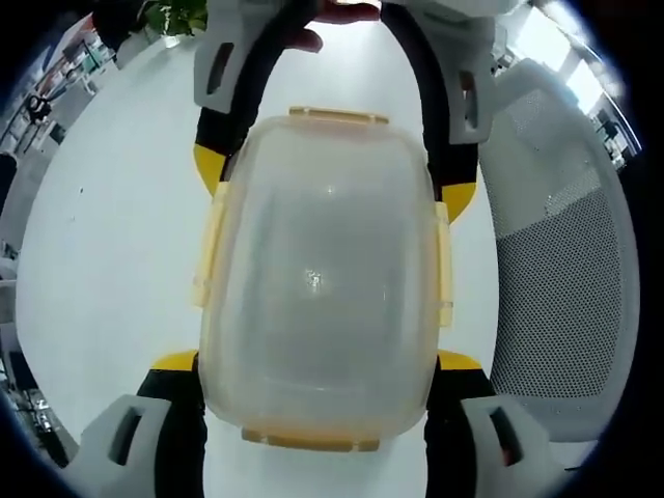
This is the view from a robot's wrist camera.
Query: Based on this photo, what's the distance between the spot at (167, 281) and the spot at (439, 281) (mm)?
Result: Straight-line distance, the spot at (167, 281) to the spot at (439, 281): 206 mm.
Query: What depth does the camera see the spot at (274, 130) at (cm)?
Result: Looking through the camera, the spot at (274, 130) is about 11.4 cm away.
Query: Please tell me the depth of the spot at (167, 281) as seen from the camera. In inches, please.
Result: In this image, the depth of the spot at (167, 281) is roughly 6.2 in.
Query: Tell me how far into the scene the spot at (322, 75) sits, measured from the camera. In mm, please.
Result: The spot at (322, 75) appears at a camera distance of 240 mm.
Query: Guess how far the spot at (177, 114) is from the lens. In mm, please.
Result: The range from the camera to the spot at (177, 114) is 219 mm.
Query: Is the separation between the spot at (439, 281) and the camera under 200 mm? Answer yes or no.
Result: Yes
